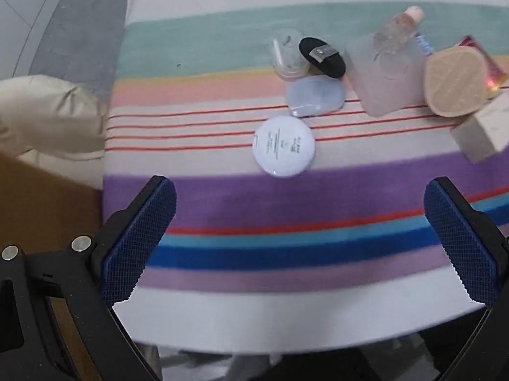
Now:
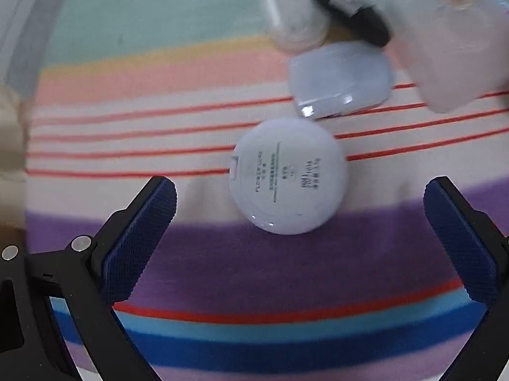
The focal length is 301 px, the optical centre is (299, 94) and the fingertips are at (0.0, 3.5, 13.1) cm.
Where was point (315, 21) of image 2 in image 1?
[302, 62]
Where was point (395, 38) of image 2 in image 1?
[347, 72]
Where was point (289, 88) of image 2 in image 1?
[286, 100]
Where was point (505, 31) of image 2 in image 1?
[420, 68]
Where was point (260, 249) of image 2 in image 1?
[267, 187]
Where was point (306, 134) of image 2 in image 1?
[294, 125]
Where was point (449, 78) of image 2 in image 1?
[378, 96]
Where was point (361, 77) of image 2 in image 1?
[325, 95]
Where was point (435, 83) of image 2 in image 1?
[369, 99]
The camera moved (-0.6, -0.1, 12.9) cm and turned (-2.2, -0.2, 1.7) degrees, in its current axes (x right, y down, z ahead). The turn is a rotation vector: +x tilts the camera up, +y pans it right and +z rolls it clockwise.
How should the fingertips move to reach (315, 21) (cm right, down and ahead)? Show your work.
In image 1: (302, 62)
Lens distortion: too large to triangulate
Depth ≈ 17.5 cm
Right of the camera ≈ 1.0 cm
Down from the camera ≈ -4.4 cm
Offset = (right, down, depth) - fingertips = (1.0, -4.4, 17.5) - (0.0, 3.5, 13.1) = (1.0, -7.9, 4.4) cm
Is that point where the fingertips would close? no
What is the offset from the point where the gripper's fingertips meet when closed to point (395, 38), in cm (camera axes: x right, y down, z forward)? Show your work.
In image 1: (347, 72)
Lens distortion: small
With the camera's turn undone = (347, 72) rotated by (2.2, 0.2, -1.7) degrees = (347, 59)
Disparity in x = 347 - 395 = -48 px
Pixels from centre = 347 - 299 = 48 px
Depth = (focal length × move right - pixels from centre × move ahead) / disparity = (301 × (-0.6) - 48 × 12.9) / (-48) = (-180.6 - 619.2) / (-48) = -799.8 / (-48) = 16.7 cm
Right of the camera ≈ 5.6 cm
Down from the camera ≈ -3.3 cm
Offset = (right, down, depth) - fingertips = (5.6, -3.3, 16.7) - (0.0, 3.5, 13.1) = (5.6, -6.8, 3.6) cm
Is that point where the fingertips would close? no
